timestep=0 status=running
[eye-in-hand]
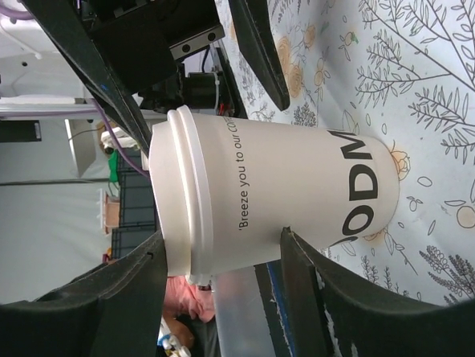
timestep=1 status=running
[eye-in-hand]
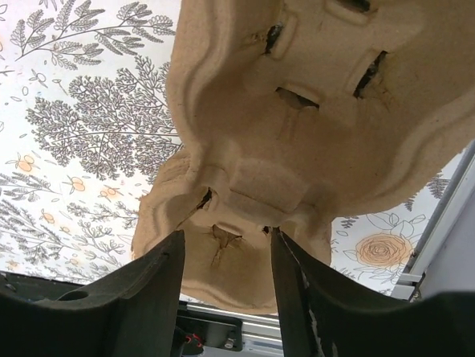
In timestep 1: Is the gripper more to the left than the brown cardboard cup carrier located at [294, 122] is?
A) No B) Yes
B) Yes
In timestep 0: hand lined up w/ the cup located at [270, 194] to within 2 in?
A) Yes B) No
A) Yes
